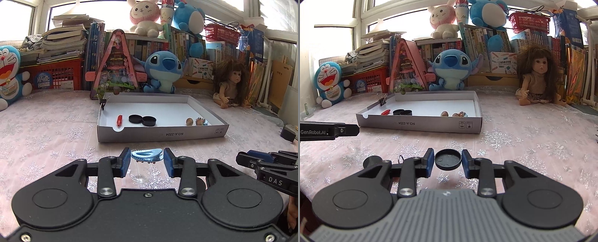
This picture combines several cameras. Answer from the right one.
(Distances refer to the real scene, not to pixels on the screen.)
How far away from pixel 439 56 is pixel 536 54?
0.361 meters

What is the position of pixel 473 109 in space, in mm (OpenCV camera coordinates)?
(75, -25, 389)

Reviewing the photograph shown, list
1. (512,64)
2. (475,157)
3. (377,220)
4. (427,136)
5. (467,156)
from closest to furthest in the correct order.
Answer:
(377,220) < (467,156) < (475,157) < (427,136) < (512,64)

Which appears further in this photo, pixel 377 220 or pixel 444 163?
pixel 444 163

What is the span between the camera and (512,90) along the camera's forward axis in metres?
0.528

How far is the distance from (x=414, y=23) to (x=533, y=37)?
0.673m

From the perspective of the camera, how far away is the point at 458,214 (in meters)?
0.043

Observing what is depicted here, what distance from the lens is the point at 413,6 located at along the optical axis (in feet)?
2.093

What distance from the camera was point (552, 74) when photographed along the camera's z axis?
1.263ft

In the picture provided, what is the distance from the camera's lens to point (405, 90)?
0.533 metres

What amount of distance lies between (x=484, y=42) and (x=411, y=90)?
1.306ft

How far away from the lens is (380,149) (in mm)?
225

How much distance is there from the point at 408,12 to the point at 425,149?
872 mm

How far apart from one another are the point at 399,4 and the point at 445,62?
648 mm

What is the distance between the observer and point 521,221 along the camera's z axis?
3.4 cm

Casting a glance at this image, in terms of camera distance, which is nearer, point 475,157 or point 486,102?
point 475,157

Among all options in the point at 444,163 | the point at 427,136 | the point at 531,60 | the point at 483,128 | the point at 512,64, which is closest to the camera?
the point at 444,163

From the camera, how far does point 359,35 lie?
738mm

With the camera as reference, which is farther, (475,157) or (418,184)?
(475,157)

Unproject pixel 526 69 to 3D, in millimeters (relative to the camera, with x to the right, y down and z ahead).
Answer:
(299, -182, 437)

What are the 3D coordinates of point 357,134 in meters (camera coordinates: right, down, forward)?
(-0.137, 0.025, 0.178)

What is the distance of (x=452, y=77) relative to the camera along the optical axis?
0.485 m

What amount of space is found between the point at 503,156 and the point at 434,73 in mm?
419
